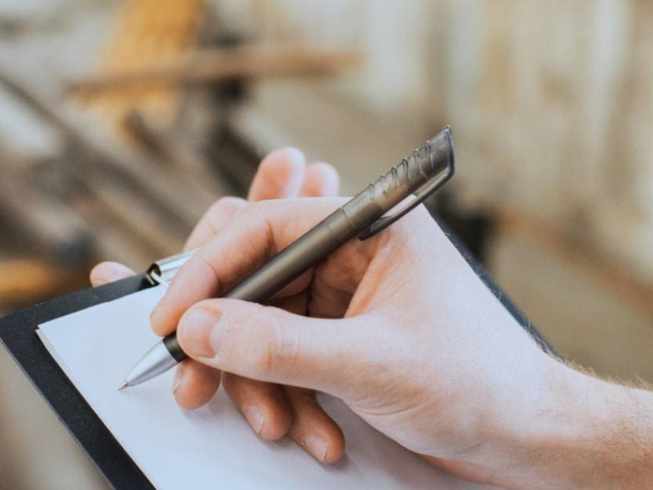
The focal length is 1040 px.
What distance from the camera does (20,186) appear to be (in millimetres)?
2471

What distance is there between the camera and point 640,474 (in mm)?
805

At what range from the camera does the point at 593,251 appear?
13.3 ft

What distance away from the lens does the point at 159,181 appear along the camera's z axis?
8.04ft

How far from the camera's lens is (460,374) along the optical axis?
763 mm

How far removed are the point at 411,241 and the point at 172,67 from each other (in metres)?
2.82

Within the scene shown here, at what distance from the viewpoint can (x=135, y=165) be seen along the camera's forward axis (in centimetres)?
252

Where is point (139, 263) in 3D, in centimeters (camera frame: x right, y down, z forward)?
(-39, 4, 217)

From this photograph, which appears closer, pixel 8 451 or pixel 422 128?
pixel 8 451

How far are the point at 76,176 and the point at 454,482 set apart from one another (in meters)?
1.83

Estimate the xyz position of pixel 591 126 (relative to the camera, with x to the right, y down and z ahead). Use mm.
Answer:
(965, -435, 3955)

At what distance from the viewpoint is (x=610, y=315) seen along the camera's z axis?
3699 mm

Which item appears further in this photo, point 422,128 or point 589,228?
point 422,128

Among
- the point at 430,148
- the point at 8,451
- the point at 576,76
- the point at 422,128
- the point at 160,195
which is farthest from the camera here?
the point at 422,128

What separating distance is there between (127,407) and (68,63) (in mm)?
5145

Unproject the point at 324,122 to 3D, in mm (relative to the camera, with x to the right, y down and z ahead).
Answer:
(-15, -601, 5147)

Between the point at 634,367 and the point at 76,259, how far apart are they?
6.25ft

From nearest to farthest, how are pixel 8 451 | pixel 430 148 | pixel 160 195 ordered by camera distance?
pixel 430 148 < pixel 8 451 < pixel 160 195

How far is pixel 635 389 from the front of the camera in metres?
0.86

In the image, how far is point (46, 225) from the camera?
2.35 meters

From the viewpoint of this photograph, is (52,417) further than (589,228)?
No

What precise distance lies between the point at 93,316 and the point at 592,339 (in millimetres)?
2884

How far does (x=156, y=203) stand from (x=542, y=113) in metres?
2.22
